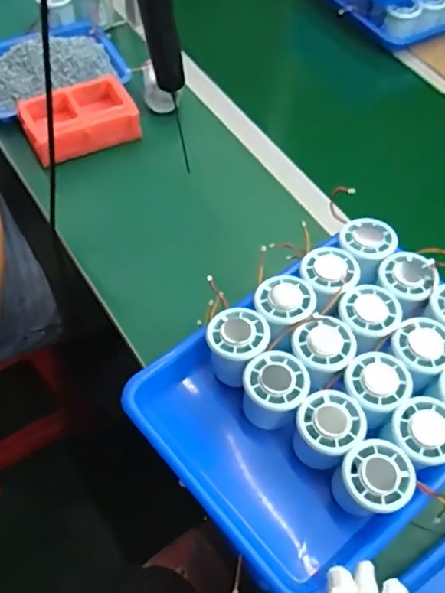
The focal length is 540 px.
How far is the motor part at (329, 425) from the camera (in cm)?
48.0
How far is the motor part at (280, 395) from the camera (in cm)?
49.6
